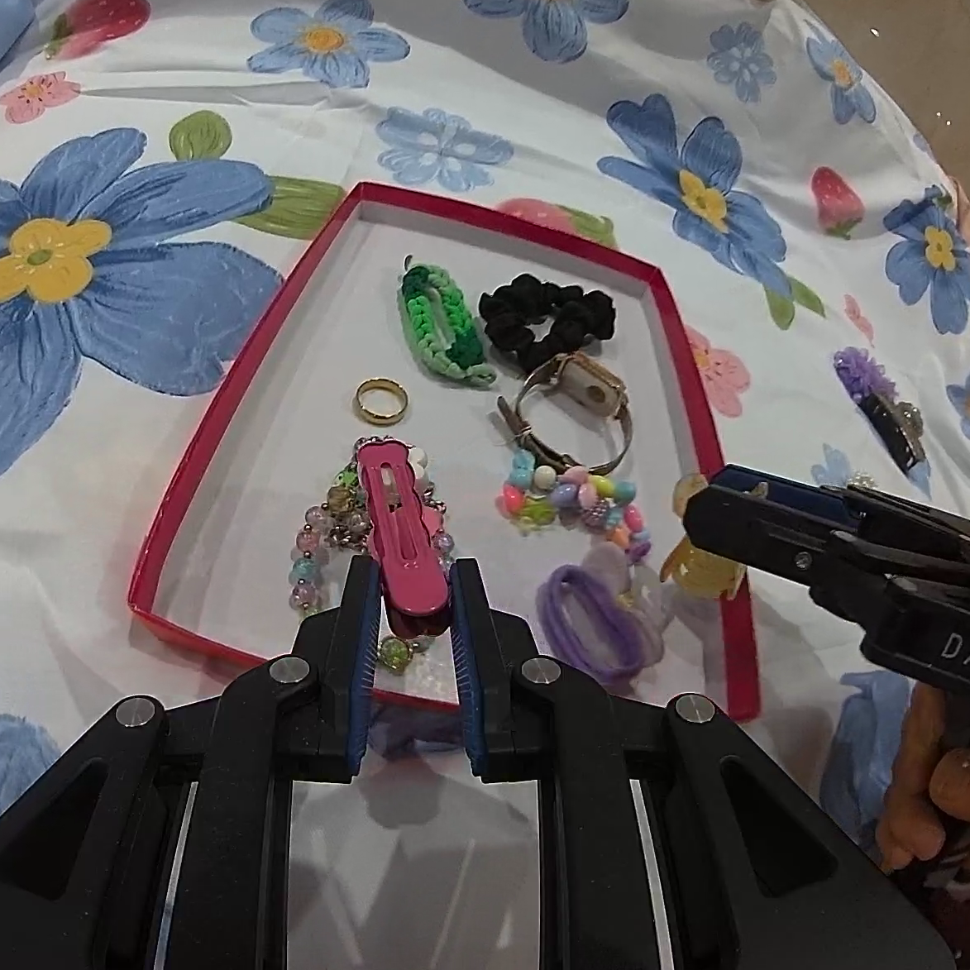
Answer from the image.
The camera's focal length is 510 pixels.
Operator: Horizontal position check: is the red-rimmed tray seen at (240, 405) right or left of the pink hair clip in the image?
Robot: left
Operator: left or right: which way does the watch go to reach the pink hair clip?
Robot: left
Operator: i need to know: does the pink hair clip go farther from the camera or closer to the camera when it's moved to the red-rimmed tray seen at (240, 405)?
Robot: farther
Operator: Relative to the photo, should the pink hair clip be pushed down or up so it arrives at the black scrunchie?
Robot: up
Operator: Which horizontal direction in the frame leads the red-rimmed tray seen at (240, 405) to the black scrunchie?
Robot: right
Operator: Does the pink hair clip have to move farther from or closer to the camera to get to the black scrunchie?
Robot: farther
